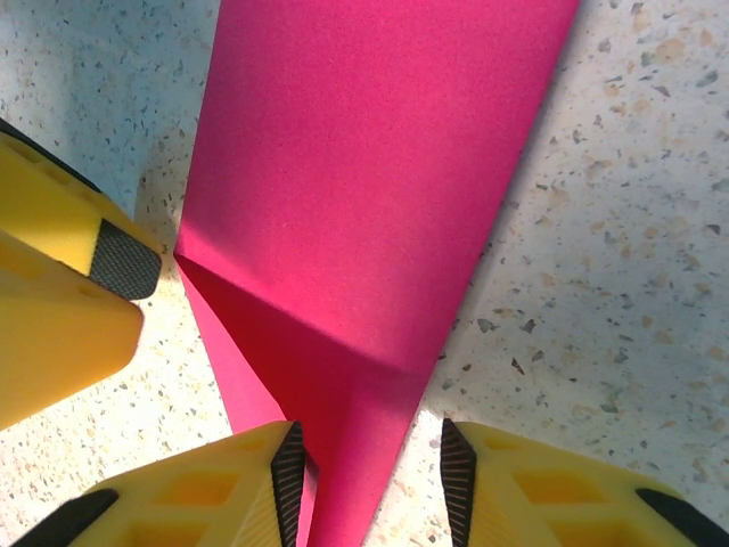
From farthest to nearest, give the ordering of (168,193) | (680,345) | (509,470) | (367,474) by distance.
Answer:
(168,193) → (367,474) → (680,345) → (509,470)

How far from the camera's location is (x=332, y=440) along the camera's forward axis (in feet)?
0.413

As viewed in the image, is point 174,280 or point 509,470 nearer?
point 509,470

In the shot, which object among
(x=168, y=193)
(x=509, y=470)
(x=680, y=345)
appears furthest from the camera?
(x=168, y=193)

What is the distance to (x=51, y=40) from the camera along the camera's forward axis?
6.61 inches

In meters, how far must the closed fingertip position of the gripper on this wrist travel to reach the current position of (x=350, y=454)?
0.036

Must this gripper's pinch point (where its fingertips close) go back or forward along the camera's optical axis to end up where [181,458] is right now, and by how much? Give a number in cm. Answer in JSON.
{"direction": "back", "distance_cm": 2.0}

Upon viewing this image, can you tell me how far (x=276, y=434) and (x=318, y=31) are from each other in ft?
0.331

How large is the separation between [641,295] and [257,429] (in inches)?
3.26

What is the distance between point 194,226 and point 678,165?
5.18 inches

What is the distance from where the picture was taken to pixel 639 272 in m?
0.093

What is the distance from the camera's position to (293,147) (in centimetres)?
12.5

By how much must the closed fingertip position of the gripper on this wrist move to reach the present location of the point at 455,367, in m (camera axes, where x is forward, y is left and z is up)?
(0.019, -0.021, 0.012)

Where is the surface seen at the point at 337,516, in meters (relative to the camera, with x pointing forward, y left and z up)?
(0.130, 0.008, -0.070)

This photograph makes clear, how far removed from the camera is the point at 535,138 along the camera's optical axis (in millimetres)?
98

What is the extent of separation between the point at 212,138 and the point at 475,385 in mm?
106

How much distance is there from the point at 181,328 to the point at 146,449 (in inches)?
2.12

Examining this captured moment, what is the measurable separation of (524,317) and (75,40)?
0.599 ft

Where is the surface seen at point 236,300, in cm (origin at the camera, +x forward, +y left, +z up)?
(14.0, 4.1, -0.7)

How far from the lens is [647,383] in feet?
0.308

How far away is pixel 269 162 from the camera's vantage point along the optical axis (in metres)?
0.129

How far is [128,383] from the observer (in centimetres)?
16.9

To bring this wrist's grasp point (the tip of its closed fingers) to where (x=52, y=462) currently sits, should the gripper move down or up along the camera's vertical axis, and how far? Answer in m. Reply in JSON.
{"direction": "down", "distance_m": 0.048}

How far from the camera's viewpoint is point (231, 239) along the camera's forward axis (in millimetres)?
139

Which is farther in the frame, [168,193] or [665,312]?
[168,193]

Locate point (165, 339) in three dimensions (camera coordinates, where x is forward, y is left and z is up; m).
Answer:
(0.157, 0.071, -0.022)
